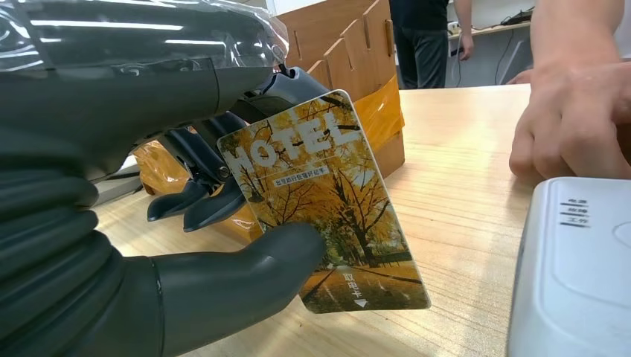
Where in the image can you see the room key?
[328, 201]

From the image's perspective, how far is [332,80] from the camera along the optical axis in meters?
0.20
